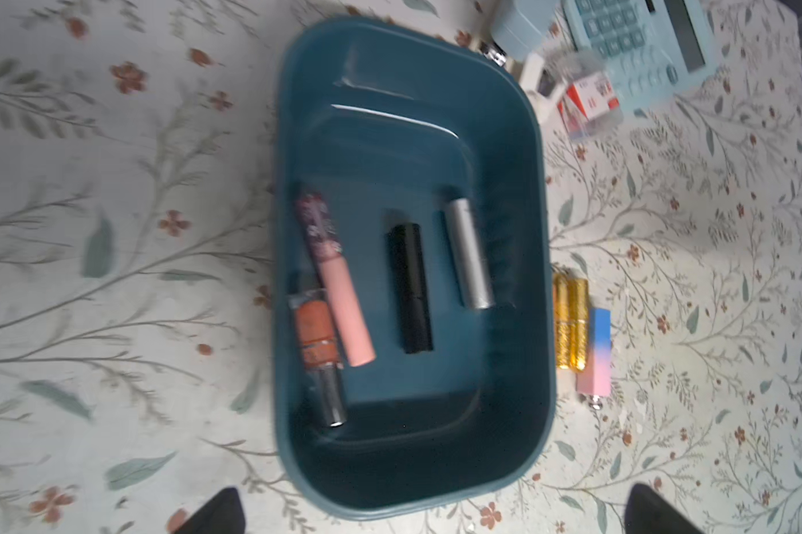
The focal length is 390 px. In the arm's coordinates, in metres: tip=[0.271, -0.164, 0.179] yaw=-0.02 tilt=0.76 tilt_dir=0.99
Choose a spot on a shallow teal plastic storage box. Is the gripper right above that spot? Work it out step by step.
Shallow teal plastic storage box: at (406, 123)
Going straight down, the gripper lands at: (319, 417)
Gap right in the picture ≈ 0.055 m
Gap up in the picture ≈ 0.189 m
Picture right, in the arm's axes = (cos(yaw), sin(yaw)) = (cos(-0.02), sin(-0.02)) = (1.000, -0.020)
Picture up, in the arm's axes = (-sin(yaw), cos(yaw)) = (0.020, 1.000)
Move = gap right · picture right + gap up · picture up = 0.055 · (1.000, -0.020) + 0.189 · (0.020, 1.000) = (0.059, 0.188) m
New position = tip + move = (0.271, -0.164) + (0.059, 0.188) = (0.330, 0.024) m
Distance to move = √(0.059² + 0.188²) = 0.197 m
Lined up (within 0.02 m)? 0.197 ≥ 0.02, so no
